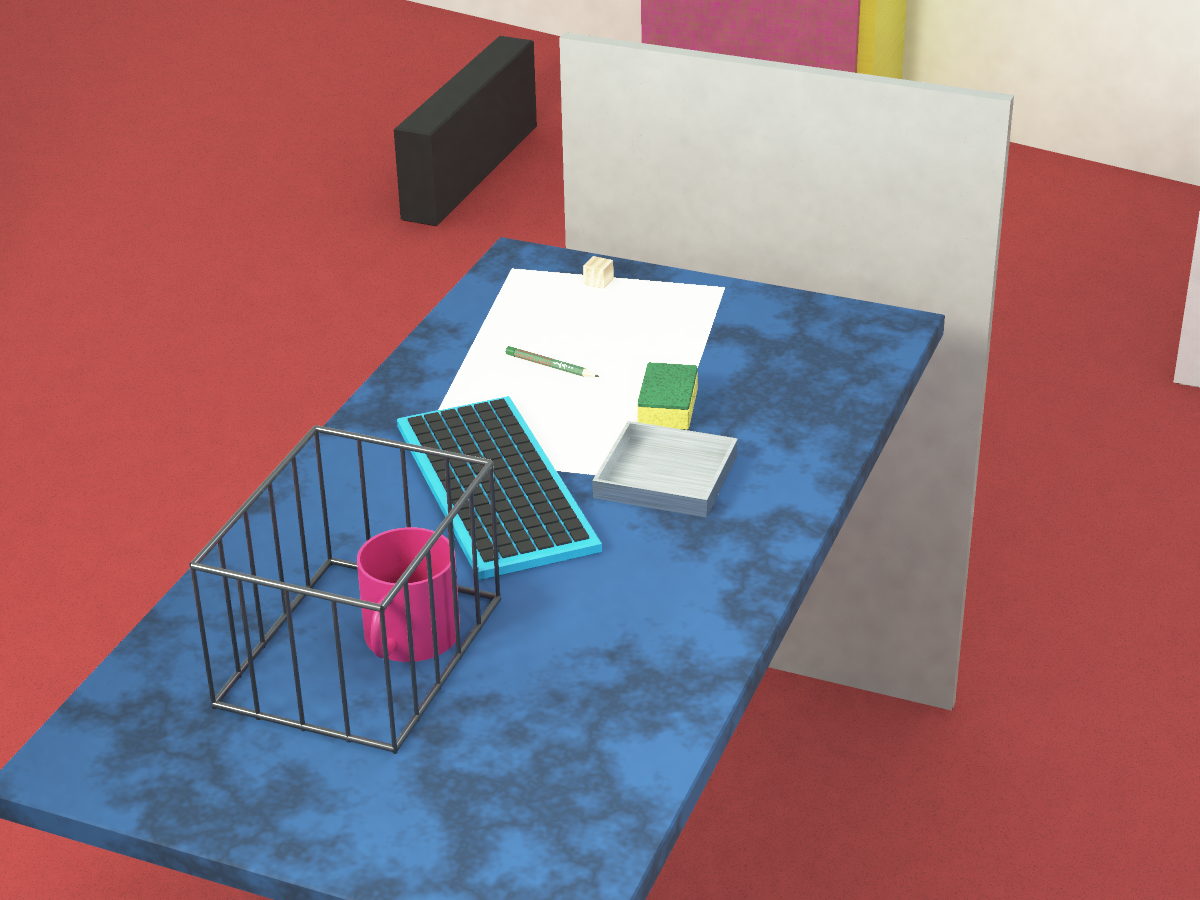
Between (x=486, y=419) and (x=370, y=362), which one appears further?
(x=370, y=362)

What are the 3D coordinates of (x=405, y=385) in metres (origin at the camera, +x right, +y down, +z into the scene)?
(-0.221, -0.073, 2.403)

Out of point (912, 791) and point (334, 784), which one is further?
point (912, 791)

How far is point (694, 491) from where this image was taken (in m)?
2.21

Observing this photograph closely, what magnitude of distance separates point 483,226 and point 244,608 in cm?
268.0

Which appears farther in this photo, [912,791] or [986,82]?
[986,82]

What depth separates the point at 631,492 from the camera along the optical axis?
2.19 meters

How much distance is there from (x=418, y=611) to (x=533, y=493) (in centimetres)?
27.3

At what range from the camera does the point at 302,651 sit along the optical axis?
2.00 meters

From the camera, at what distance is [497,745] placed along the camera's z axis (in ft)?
6.19

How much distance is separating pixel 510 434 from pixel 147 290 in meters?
2.15

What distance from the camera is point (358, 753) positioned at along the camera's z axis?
1.88m

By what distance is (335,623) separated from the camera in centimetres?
181.9

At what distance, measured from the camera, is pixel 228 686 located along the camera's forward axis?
1951 millimetres

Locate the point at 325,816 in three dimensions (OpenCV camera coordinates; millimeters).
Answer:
(-236, 315, 1814)

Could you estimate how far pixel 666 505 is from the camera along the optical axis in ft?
7.16

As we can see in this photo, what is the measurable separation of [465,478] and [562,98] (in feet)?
2.64
